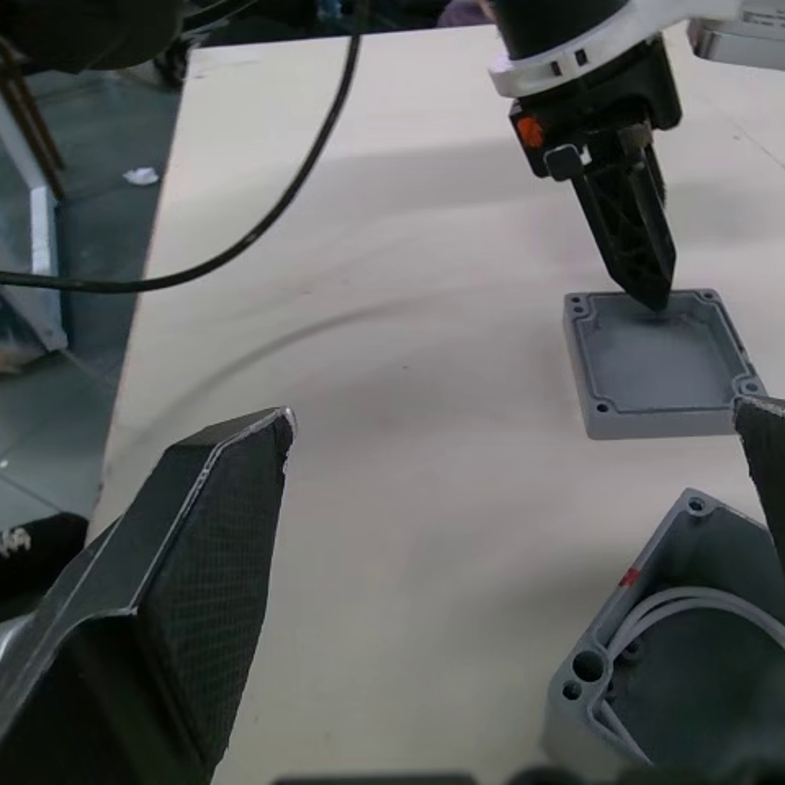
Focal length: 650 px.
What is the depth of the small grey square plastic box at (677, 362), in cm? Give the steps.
Physical span ~ 6.9 cm
Opposite edges: (573, 367), (748, 359)
Span in the image = sqrt((748 - 573)**2 + (367 - 359)**2) = 175 px
Depth = focal length * physical span / span in the image = 650 * 6.9 / 175 = 25.6 cm
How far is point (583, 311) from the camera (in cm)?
27.7
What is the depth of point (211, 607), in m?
0.069
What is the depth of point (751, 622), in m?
0.186
